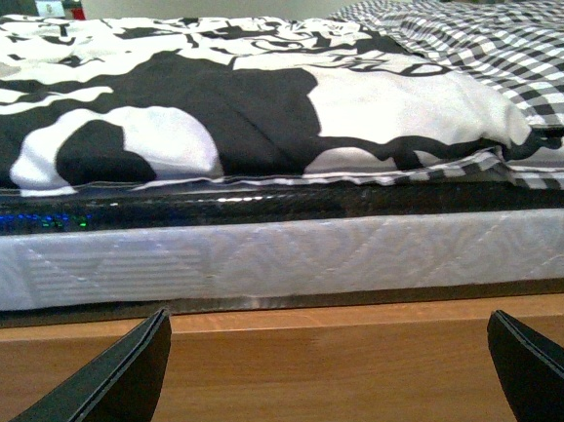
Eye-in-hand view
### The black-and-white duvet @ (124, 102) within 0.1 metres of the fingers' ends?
Nope

